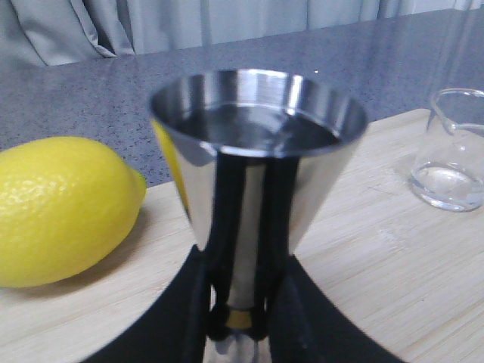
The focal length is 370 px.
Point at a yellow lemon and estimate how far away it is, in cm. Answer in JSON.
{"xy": [64, 208], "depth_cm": 15.5}
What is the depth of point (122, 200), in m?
0.174
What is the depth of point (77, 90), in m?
0.417
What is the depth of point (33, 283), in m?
0.164
